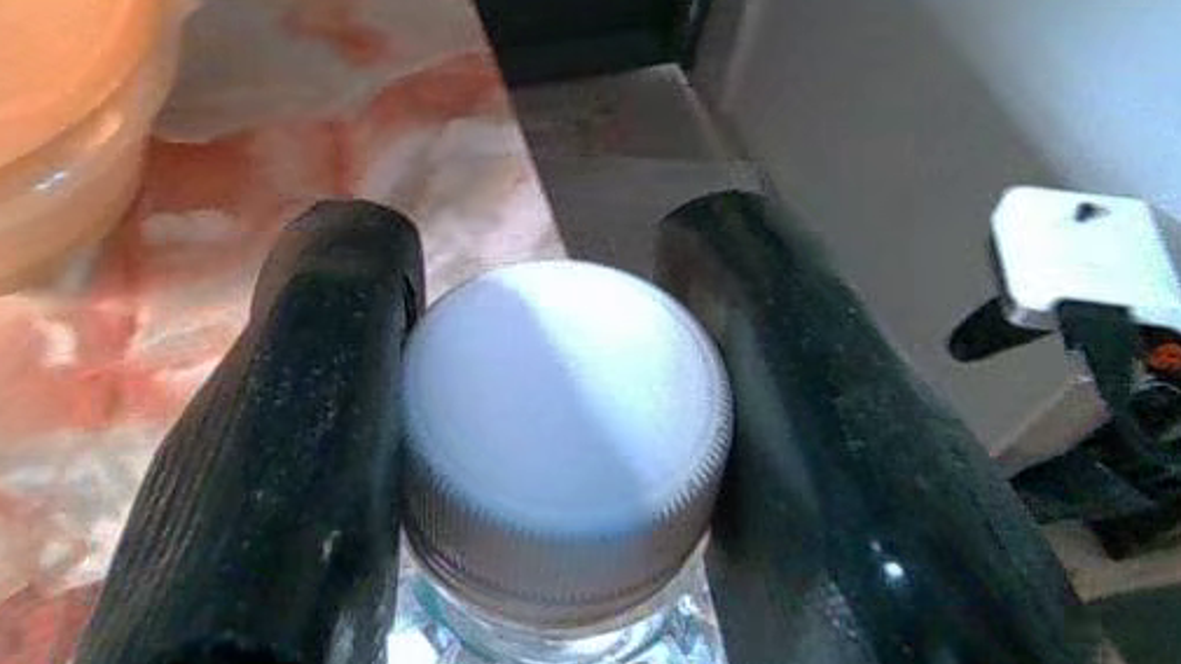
I'm wondering whether the white cap @ (567, 393) is less wide than 5.1 centimetres. Format: JSON Answer: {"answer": true}
Please report the distance between the lens and the white cap @ (567, 393). In cm, please. Format: JSON Answer: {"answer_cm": 7.5}
